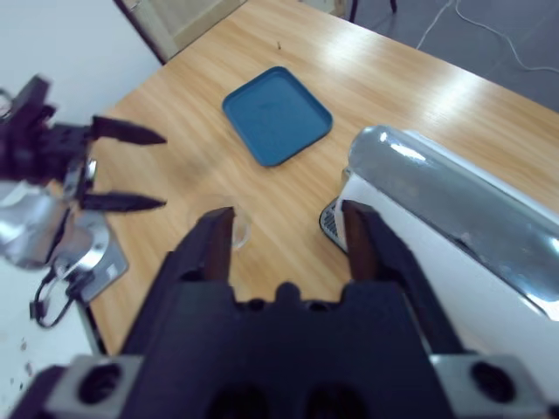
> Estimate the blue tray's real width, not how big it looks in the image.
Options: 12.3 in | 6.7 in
6.7 in
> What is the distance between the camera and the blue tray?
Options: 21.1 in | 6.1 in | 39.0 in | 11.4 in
21.1 in
